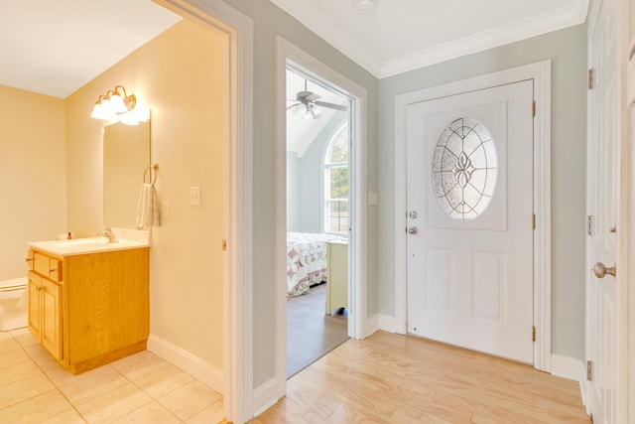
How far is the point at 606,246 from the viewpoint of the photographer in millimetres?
1216

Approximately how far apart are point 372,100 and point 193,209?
5.90 feet

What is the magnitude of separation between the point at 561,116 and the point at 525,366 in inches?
68.2

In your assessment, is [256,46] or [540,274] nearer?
[256,46]

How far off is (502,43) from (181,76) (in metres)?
2.33

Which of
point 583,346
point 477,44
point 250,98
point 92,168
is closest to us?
point 250,98

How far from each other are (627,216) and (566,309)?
155 centimetres

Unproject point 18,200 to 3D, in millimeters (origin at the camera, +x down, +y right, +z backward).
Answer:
(-138, -3456, -3510)

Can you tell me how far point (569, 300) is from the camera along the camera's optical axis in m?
2.01

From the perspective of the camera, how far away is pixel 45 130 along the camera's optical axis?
12.0 ft

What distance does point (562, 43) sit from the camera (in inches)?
79.8

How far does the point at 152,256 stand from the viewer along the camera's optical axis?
243 centimetres

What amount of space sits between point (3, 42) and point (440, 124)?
3683 millimetres

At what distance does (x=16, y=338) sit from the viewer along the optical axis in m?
2.65

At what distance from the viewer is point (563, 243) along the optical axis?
2021mm

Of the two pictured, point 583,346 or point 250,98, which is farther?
point 583,346

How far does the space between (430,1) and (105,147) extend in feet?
9.98

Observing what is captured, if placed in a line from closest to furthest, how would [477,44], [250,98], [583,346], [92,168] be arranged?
[250,98] → [583,346] → [477,44] → [92,168]

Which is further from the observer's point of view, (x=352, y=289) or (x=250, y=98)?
(x=352, y=289)

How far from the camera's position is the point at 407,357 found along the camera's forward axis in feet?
7.52

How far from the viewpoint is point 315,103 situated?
12.5 ft

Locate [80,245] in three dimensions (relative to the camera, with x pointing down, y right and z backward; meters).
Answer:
(0.26, -1.84, -2.36)

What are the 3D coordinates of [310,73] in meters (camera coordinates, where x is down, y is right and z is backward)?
(-0.96, -0.05, -2.12)
